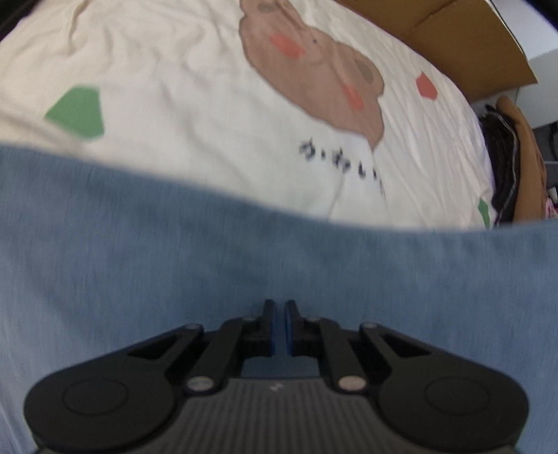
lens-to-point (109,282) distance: 117 mm.
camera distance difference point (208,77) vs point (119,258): 41 mm.
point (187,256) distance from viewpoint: 137 mm.
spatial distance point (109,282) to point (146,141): 88 mm.
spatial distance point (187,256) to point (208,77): 134 mm.
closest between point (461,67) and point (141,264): Point (141,264).
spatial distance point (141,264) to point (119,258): 13 mm.
